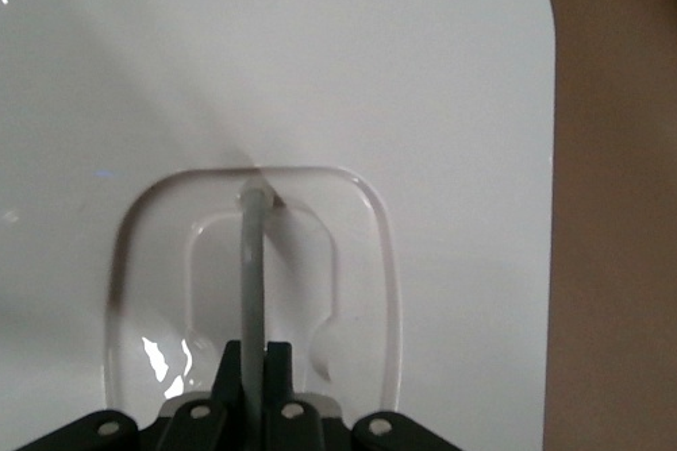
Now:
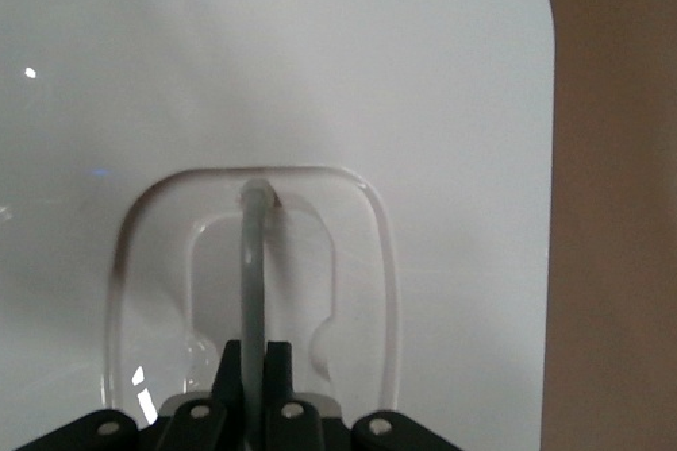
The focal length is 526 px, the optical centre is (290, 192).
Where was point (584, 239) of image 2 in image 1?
[631, 317]
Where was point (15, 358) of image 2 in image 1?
out of view
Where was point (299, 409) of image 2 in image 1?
on the gripper
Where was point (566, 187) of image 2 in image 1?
[602, 267]
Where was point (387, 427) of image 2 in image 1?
on the gripper
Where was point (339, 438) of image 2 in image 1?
on the gripper
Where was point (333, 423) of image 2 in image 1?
on the gripper
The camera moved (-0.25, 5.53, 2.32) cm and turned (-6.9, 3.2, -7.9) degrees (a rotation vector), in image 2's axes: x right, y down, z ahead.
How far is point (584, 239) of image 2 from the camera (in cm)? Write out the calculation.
In image 1: (631, 317)
Lens distortion: small
Without the rotation = (631, 317) rotated by (6.9, -3.2, 7.9) degrees = (568, 290)
Disparity in y = 290 − 239 = 51 px
Pixels from centre = 290 − 192 = 98 px
Depth = (focal length × move down − pixels from centre × move ahead) / disparity = (526 × 5.53 − 98 × 2.32) / 51 = (2908.78 − 227.36) / 51 = 2681.42 / 51 = 52.6 cm
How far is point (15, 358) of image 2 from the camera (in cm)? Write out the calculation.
In image 1: out of view, so can't triangulate
Depth by eye ≈ 16.1 cm
